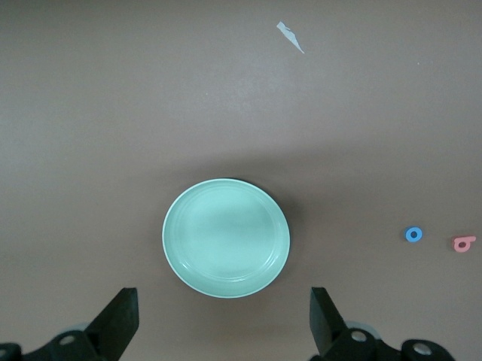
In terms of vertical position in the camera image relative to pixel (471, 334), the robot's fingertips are further up.
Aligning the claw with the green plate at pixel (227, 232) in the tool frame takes 1.7 centimeters to the left and 4.4 centimeters down.
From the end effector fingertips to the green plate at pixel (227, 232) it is 31.0 centimeters.
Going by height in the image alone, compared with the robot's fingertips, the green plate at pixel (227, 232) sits higher.
